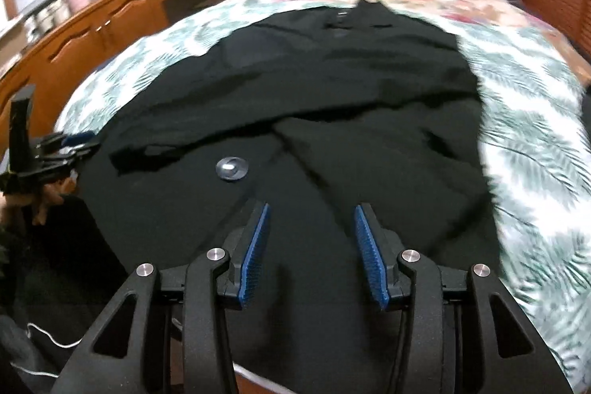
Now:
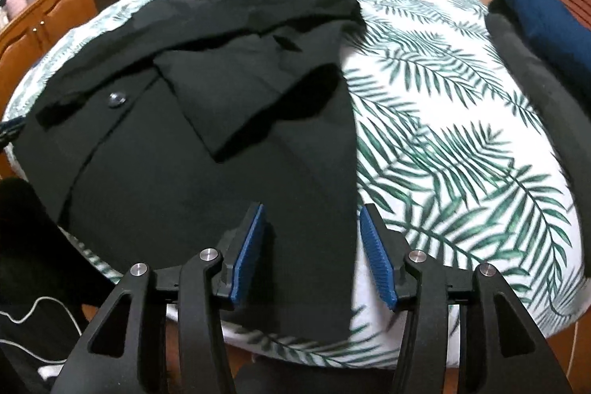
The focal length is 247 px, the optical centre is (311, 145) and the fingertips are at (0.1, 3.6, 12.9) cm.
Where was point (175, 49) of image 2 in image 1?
[303, 117]
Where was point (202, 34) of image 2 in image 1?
[333, 102]
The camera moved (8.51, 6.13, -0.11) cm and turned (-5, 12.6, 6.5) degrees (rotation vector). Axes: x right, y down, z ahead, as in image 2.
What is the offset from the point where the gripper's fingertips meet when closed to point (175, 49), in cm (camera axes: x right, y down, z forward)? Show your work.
In image 1: (303, 117)
Lens distortion: too large to triangulate
Depth ≈ 22.4 cm
Right of the camera ≈ -14.8 cm
Down from the camera ≈ -10.5 cm
Offset = (right, down, depth) − fingertips = (-14.8, -10.5, 22.4) − (0.1, 3.6, 12.9) = (-14.9, -14.1, 9.5) cm
Between the fingers? no
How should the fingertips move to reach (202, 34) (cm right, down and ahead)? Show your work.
In image 1: (333, 102)
Lens distortion: too large to triangulate
Depth ≈ 23.6 cm
Right of the camera ≈ -12.2 cm
Down from the camera ≈ -12.5 cm
Offset = (right, down, depth) − fingertips = (-12.2, -12.5, 23.6) − (0.1, 3.6, 12.9) = (-12.3, -16.1, 10.7) cm
Between the fingers? no
